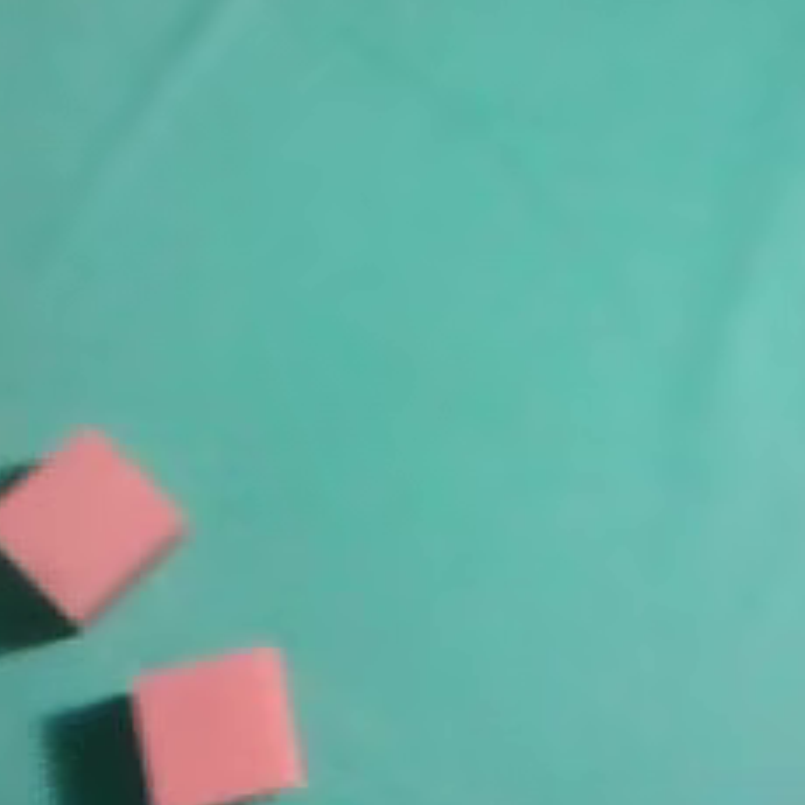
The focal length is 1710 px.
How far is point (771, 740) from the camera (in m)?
0.40
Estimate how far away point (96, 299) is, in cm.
40.0
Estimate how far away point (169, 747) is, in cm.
36.0
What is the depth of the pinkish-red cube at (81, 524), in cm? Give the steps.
Actual size: about 3.2 cm
Opposite edges: (29, 577), (138, 468)
Apparent size = sqrt((138 - 29)^2 + (577 - 468)^2) = 154 px
Distance = focal length * actual size / apparent size = 1710 * 3.2 / 154 = 35.5 cm
